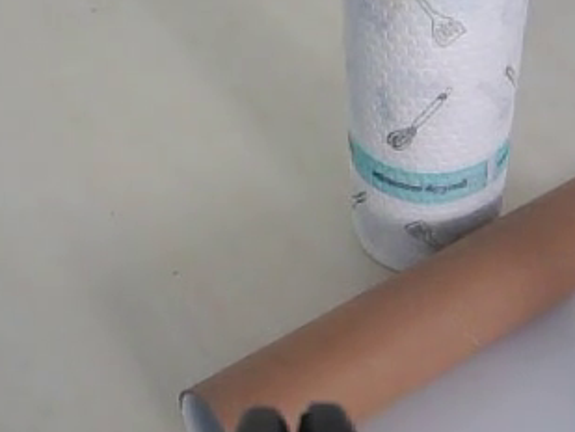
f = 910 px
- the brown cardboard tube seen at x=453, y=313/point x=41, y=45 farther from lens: point x=41, y=45
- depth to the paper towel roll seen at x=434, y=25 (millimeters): 380
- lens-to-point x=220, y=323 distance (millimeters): 480
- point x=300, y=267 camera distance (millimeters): 505
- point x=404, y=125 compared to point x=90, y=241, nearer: point x=404, y=125
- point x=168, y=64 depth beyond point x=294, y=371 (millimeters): 252
